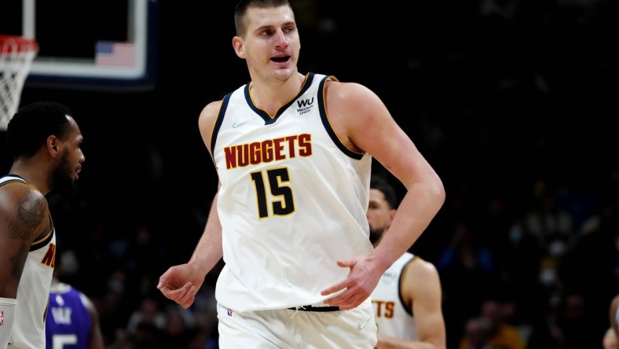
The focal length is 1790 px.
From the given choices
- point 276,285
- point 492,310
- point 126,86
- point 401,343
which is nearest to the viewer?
point 276,285

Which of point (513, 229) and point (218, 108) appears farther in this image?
point (513, 229)

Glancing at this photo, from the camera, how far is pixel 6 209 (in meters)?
8.55

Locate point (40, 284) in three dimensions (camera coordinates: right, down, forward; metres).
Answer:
(-1.39, 0.57, 9.22)

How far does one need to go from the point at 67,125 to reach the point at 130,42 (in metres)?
4.67

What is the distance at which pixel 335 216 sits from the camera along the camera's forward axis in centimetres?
835

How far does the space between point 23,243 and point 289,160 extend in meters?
1.34

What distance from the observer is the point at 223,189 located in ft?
28.7

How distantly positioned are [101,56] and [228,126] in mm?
5345

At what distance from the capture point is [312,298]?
8.14 metres

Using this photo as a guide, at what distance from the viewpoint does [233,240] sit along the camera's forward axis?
28.2 feet

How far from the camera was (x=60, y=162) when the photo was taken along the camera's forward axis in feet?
31.1

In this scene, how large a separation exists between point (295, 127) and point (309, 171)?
0.27m

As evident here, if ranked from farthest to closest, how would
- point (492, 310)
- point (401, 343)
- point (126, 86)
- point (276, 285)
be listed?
point (492, 310) → point (126, 86) → point (401, 343) → point (276, 285)

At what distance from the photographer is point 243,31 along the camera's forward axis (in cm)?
901

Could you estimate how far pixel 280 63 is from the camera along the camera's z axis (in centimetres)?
871

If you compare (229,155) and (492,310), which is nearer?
(229,155)

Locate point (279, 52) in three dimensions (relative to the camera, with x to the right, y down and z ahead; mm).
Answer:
(-147, -593, 8680)

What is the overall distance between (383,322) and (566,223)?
482 inches

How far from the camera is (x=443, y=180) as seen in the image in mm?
25734

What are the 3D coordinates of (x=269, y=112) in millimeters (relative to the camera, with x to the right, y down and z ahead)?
(-199, -307, 8781)

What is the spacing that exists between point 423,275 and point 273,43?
3692 millimetres

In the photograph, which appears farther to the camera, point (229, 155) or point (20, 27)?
point (20, 27)
